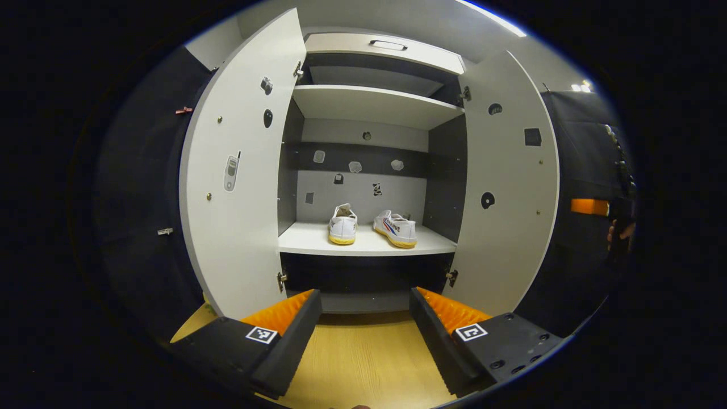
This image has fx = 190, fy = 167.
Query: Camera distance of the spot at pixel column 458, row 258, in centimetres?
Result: 41.2
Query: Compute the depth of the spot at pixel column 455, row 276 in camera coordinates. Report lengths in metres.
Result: 0.405
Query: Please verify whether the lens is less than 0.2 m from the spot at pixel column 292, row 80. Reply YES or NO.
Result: NO.
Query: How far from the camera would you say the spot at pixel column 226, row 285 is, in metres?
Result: 0.159
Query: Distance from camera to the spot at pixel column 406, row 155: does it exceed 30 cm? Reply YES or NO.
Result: YES.
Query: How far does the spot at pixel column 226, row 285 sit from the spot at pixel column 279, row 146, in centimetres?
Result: 31.7
